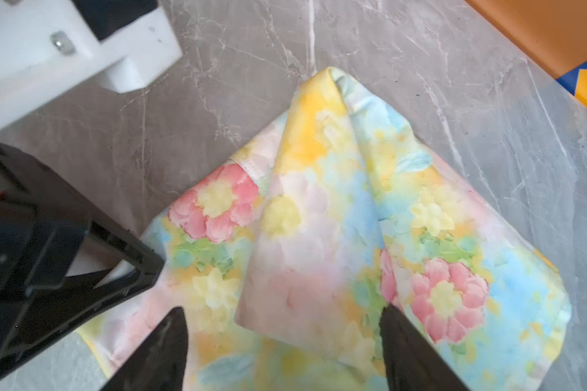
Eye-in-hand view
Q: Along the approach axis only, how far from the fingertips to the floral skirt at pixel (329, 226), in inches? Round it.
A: 2 in
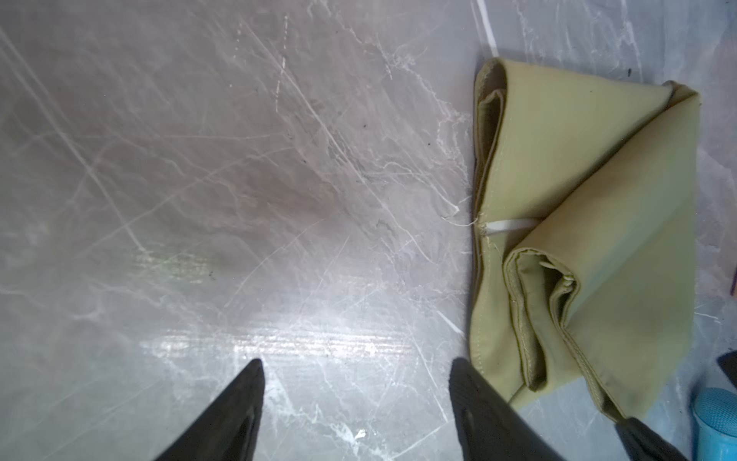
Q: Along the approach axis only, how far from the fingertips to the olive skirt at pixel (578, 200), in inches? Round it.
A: 4 in
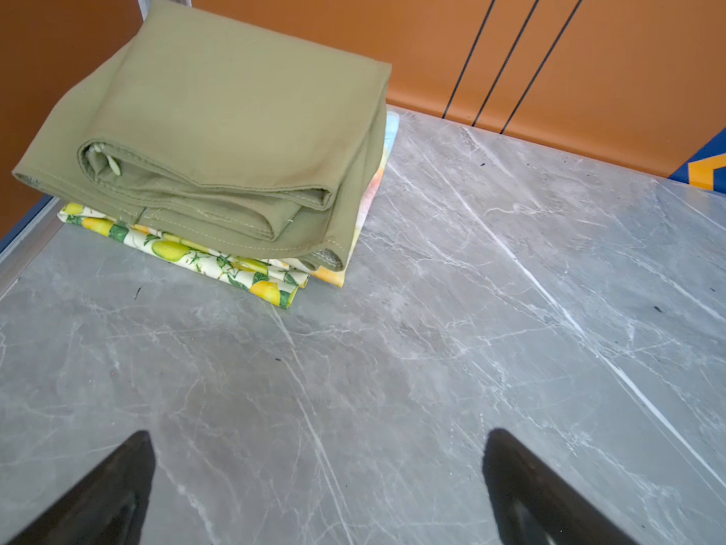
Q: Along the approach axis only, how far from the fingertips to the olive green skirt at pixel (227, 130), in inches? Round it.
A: 7 in
